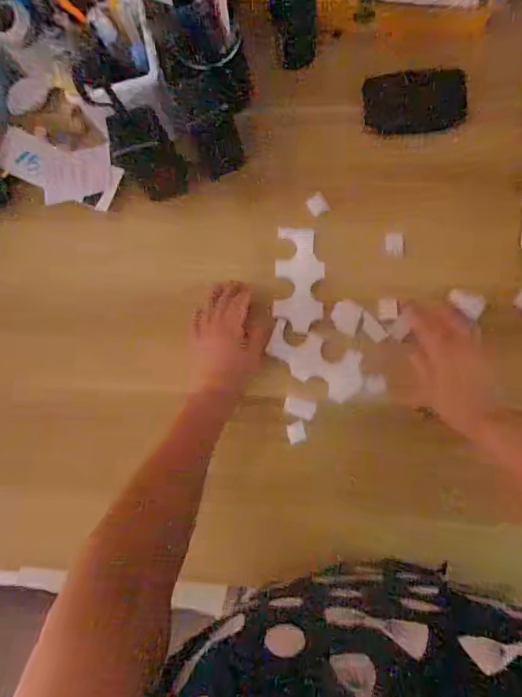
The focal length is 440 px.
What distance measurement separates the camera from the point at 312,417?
0.549m

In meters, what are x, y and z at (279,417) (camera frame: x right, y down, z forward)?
(0.022, 0.084, 0.546)

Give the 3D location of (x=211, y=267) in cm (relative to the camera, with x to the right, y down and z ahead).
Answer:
(-6.3, -10.2, 54.9)

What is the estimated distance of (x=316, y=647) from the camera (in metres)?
0.255

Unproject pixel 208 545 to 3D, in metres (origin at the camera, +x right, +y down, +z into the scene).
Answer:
(-0.059, 0.220, 0.496)

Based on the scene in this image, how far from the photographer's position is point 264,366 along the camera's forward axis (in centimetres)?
54.8

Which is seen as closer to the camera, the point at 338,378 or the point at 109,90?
the point at 109,90

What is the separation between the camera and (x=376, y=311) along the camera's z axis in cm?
54.6

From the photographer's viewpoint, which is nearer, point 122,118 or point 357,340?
point 122,118

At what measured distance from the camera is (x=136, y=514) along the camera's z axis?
0.356 m

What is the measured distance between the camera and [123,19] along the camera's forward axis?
481mm

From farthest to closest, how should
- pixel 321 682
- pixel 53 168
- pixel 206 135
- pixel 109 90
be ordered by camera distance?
pixel 53 168, pixel 206 135, pixel 109 90, pixel 321 682

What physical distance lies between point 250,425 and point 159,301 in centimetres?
18.4

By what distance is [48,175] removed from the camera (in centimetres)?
62.5

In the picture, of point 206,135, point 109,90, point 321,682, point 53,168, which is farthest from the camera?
point 53,168

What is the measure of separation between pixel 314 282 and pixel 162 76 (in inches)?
11.32

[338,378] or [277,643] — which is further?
[338,378]

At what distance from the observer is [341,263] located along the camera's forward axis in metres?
0.554

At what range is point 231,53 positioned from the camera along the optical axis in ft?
1.633

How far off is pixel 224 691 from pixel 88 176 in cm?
62.7

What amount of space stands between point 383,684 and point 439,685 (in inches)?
1.12

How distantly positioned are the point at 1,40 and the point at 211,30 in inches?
11.40

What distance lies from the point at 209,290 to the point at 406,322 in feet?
0.808
